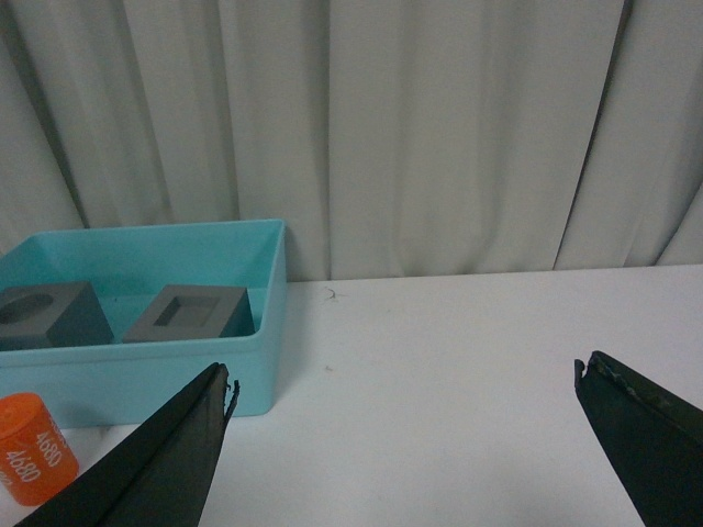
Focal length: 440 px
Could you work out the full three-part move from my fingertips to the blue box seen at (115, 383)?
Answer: left by 213 mm, then down by 204 mm, then forward by 198 mm
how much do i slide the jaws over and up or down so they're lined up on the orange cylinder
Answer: left by 246 mm, then down by 221 mm
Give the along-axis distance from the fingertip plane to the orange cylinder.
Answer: ~134 mm
